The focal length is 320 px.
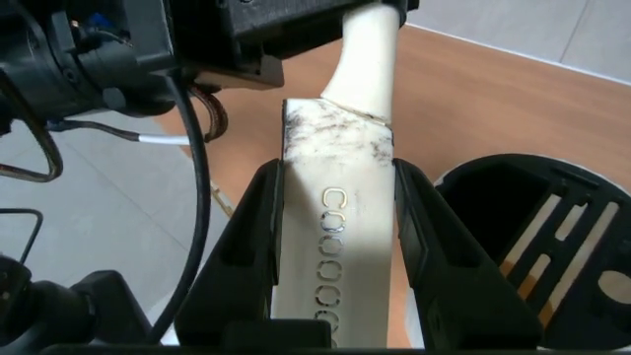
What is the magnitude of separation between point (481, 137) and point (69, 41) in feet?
1.791

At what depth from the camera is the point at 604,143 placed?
18.64 inches

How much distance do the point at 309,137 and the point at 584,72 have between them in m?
0.651

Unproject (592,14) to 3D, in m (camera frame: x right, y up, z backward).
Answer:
(0.428, 0.251, -0.491)

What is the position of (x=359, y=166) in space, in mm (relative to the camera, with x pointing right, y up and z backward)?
(17, 4, -123)

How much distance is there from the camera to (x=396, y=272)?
40.3 cm

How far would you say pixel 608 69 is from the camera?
51.8 centimetres

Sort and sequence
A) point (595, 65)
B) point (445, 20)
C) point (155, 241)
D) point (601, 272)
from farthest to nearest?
point (155, 241) > point (445, 20) > point (595, 65) > point (601, 272)

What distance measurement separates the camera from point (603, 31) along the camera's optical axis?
0.493m

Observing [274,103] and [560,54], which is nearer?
[560,54]

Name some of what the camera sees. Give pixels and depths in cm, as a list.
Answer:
- flat slotted blade (339,213): 12.0 cm

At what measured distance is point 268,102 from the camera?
2.396 feet

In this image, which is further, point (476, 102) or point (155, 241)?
point (155, 241)

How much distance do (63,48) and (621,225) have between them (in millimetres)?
342

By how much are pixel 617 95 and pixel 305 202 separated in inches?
26.07

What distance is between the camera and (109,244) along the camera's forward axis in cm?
115.6

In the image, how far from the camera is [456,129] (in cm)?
55.3

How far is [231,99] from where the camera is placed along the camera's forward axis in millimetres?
771
